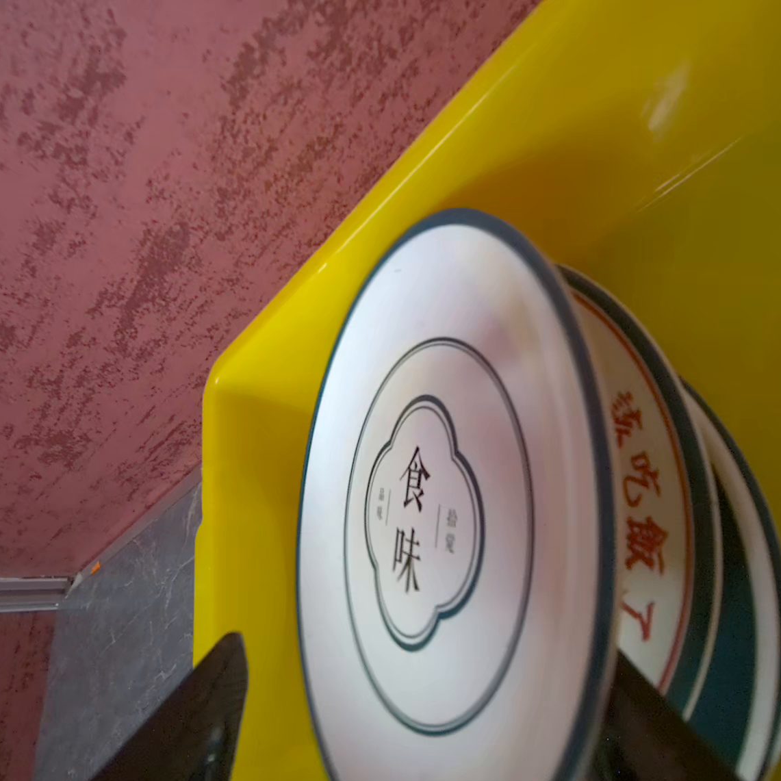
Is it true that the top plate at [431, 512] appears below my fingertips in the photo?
no
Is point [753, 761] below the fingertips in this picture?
yes
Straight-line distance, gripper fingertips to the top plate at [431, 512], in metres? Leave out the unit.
0.051
